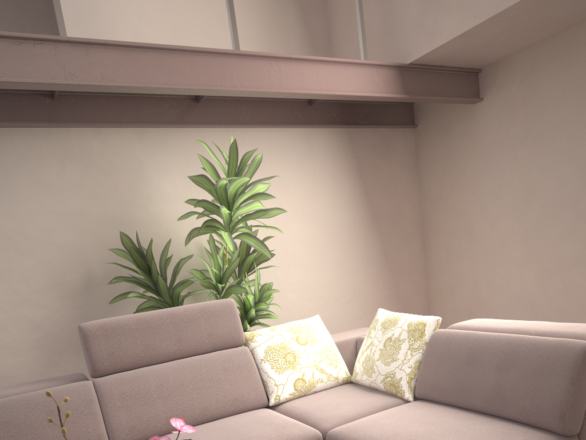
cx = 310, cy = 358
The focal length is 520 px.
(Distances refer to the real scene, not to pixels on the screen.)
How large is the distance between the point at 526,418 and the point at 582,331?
407mm

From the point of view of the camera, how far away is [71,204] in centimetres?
312

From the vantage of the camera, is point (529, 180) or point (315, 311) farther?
point (315, 311)

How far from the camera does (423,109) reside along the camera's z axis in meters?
4.23

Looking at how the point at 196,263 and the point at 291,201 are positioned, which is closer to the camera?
the point at 196,263

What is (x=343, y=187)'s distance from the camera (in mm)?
4072

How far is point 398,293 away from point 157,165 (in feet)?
7.17

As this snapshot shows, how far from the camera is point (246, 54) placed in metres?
2.82

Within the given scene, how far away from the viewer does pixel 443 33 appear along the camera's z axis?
3080 millimetres

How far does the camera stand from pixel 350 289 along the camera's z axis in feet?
13.8

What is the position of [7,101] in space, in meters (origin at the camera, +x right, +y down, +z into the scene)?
(-1.69, -1.43, 2.89)

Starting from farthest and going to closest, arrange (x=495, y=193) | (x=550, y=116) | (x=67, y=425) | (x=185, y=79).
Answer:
1. (x=495, y=193)
2. (x=550, y=116)
3. (x=185, y=79)
4. (x=67, y=425)

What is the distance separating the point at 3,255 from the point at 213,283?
1238mm

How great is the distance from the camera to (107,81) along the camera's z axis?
2.51 m

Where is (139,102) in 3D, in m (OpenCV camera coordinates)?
(-1.06, -1.59, 3.24)

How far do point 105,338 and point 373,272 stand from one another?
248 centimetres

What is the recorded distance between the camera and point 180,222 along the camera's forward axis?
11.3 feet

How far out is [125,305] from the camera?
11.0 ft

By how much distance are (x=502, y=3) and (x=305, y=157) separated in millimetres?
1600

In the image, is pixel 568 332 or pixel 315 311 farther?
pixel 315 311

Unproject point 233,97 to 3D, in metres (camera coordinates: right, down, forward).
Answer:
(-0.53, -1.77, 3.52)

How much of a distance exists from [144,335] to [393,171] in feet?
8.99

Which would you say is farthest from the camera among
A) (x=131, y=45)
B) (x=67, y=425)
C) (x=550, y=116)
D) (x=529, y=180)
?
(x=529, y=180)
